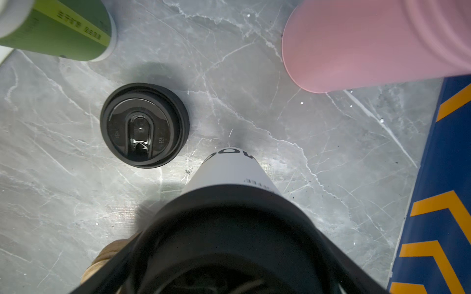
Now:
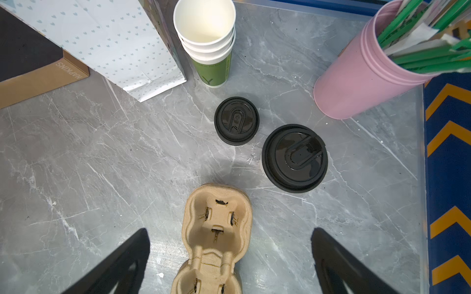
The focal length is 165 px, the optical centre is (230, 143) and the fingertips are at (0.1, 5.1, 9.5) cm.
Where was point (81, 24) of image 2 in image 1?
out of view
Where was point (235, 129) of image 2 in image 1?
[142, 148]
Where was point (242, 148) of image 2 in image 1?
[170, 164]
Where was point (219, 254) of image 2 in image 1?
out of view
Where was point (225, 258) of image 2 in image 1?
out of view
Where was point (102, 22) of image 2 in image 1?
out of view
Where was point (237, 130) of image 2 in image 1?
[146, 151]
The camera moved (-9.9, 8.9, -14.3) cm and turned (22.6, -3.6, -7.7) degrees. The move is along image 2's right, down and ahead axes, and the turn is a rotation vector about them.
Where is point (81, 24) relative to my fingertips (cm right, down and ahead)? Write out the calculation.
Match in image 1: out of view, so can't triangulate
Estimated depth ≈ 17.5 cm
Right of the camera ≈ -15.9 cm
Down from the camera ≈ -11.8 cm
From the fingertips = (right, down, depth) - fingertips = (-15.9, -11.8, 17.5) - (0.1, 5.1, 9.5) = (-16.0, -16.9, 8.0) cm
Between the fingers? no
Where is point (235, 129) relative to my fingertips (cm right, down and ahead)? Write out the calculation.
Match in image 1: (142, 148)
Lens distortion: small
Corrected for the turn = (142, 148) rotated by (-22.6, 3.6, 7.7) degrees = (144, 204)
Parallax in x = 144 - 235 = -91 px
Pixels from centre = 144 - 230 = -86 px
Depth = (focal length × move right - pixels from centre × move ahead) / parallax = (165 × (-9.9) - (-86) × (-14.3)) / (-91) = (-1633.5 - 1229.8) / (-91) = -2863.3 / (-91) = 31.5 cm
Right of the camera ≈ 0.9 cm
Down from the camera ≈ -2.5 cm
From the fingertips = (right, down, depth) - fingertips = (0.9, -2.5, 31.5) - (0.1, 5.1, 9.5) = (0.8, -7.6, 22.0) cm
Between the fingers? no
